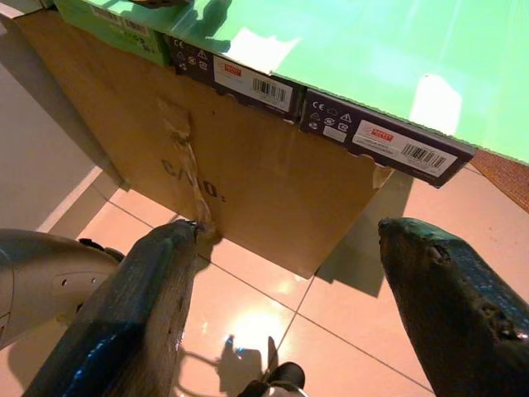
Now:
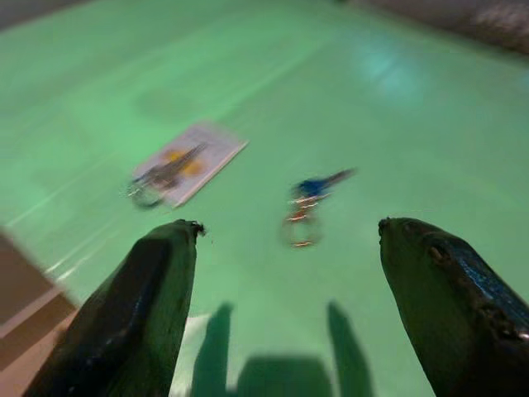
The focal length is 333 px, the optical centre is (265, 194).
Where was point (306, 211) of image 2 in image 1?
out of view
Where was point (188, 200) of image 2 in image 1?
out of view
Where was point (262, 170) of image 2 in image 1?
out of view
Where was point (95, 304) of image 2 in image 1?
on the gripper
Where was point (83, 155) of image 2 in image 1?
out of view
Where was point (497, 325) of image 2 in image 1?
on the gripper
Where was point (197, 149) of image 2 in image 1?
out of view
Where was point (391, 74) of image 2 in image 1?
out of view
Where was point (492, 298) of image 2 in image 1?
on the gripper
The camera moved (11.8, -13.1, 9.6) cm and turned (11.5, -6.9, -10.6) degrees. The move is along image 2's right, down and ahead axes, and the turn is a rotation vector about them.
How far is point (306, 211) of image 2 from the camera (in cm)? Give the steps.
Match in image 1: out of view, so can't triangulate
Depth by eye ≈ 22.5 cm
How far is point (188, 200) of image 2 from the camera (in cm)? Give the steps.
Match in image 1: out of view, so can't triangulate
Depth by eye ≈ 23.1 cm
